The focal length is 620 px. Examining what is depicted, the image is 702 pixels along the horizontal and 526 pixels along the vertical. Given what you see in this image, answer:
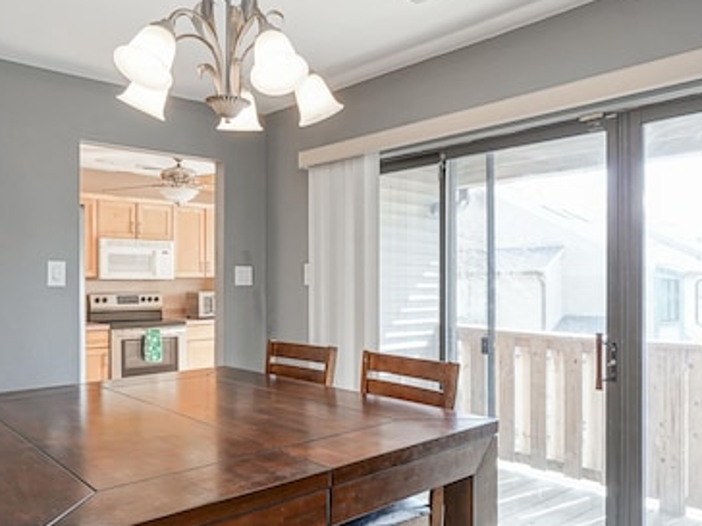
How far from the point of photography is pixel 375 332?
3.18 metres

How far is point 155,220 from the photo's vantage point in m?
6.21

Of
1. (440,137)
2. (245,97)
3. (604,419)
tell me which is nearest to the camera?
(245,97)

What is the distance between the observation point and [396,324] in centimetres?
326

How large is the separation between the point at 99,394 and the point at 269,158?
7.30 ft

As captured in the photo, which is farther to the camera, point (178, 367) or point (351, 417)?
point (178, 367)

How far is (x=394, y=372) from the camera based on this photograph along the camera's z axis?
2.07m

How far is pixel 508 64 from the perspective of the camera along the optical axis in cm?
262

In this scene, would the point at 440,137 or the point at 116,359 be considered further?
the point at 116,359

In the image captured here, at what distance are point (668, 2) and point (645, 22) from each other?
0.30 feet

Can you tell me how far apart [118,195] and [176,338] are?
1.52m

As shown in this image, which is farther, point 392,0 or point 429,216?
point 429,216

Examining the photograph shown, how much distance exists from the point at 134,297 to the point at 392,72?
3883 millimetres

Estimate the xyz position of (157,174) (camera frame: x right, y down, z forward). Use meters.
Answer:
(-1.88, -0.86, 6.16)

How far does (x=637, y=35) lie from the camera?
7.21 ft

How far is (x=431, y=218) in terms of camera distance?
3.20 meters

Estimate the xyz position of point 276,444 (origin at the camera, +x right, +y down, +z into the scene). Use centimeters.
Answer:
(-17, 42, 143)

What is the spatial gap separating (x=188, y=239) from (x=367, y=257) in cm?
367

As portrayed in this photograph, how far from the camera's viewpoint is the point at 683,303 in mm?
2206

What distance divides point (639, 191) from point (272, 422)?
1.60m

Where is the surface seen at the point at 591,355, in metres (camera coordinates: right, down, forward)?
(1.01, 0.39, 2.55)

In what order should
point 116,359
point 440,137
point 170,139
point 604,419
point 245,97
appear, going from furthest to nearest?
point 116,359 > point 170,139 > point 440,137 > point 604,419 > point 245,97

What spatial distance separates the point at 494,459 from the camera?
1.64 meters
